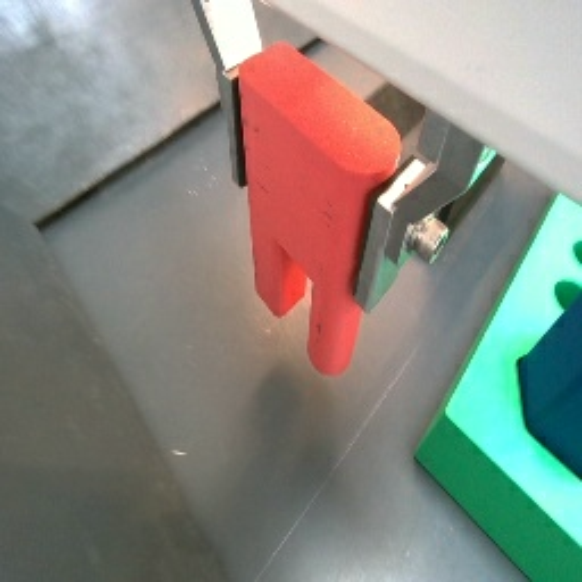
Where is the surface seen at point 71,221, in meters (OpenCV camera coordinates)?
(-0.171, -0.043, 0.285)

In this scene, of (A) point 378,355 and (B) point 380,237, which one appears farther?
(A) point 378,355

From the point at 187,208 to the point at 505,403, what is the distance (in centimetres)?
24.1

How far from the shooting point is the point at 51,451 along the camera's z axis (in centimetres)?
15.7

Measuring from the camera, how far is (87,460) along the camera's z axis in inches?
6.51

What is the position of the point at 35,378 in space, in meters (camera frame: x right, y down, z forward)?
(-0.125, 0.032, 0.177)

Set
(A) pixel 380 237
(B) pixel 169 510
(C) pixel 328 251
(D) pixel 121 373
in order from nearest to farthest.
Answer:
1. (A) pixel 380 237
2. (C) pixel 328 251
3. (B) pixel 169 510
4. (D) pixel 121 373

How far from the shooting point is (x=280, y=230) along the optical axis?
6.31 inches

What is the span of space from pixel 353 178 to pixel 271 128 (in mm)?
39

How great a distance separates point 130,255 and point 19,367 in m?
0.107

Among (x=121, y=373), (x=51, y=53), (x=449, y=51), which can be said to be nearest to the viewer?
(x=449, y=51)

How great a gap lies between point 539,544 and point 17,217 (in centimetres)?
35.5

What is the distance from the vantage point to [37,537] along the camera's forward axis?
13.1 cm

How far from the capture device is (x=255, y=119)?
139 mm

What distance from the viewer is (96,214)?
0.947ft

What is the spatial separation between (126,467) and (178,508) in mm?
30

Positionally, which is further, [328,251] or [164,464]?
[164,464]

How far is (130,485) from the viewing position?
171mm

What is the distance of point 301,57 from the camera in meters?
0.139

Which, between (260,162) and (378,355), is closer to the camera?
(260,162)

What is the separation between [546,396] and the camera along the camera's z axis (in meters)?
0.151

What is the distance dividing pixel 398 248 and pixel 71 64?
29.6cm

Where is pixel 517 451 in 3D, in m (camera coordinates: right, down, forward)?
(0.103, 0.053, 0.156)
